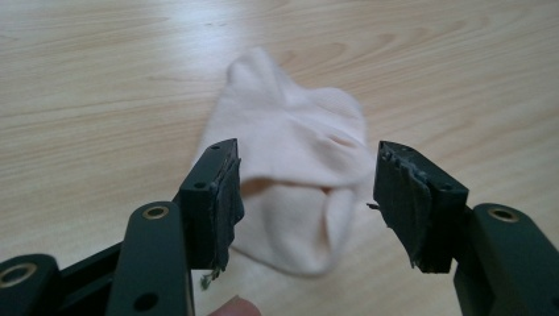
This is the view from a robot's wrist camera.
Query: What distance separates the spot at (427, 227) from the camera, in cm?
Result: The depth of the spot at (427, 227) is 7.3 cm.
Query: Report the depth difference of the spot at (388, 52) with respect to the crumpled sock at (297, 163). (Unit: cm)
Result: The spot at (388, 52) is more remote from the camera than the crumpled sock at (297, 163) by 8.7 cm.
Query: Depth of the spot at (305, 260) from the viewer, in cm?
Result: The spot at (305, 260) has a depth from the camera of 12.4 cm.
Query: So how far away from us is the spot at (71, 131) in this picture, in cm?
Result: Seen from the camera, the spot at (71, 131) lies at a depth of 14.7 cm.
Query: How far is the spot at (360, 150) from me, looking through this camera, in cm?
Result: The depth of the spot at (360, 150) is 14.0 cm.
